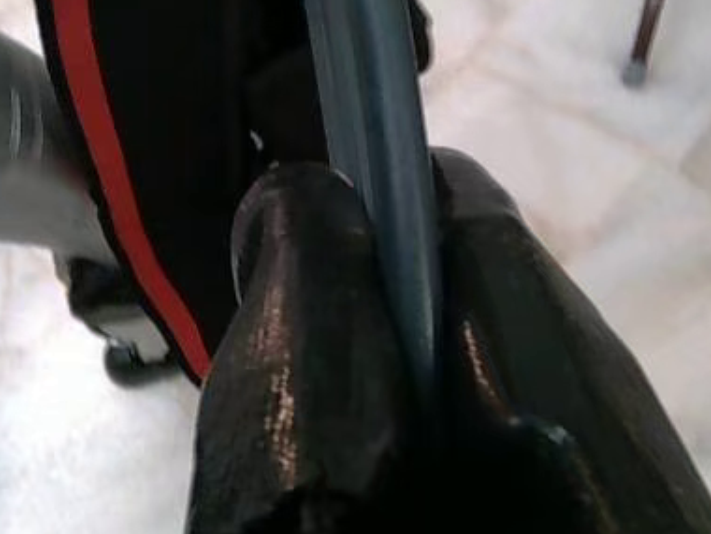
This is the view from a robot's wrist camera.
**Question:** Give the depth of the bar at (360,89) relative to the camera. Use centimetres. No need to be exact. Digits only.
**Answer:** 8

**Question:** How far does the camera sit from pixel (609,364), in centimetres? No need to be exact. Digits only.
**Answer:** 6

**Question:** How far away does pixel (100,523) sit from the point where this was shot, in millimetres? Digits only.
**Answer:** 759

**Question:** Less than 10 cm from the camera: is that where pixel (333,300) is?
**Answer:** Yes

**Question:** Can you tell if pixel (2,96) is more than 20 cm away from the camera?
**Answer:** Yes

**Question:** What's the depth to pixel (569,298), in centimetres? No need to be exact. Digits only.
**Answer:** 7

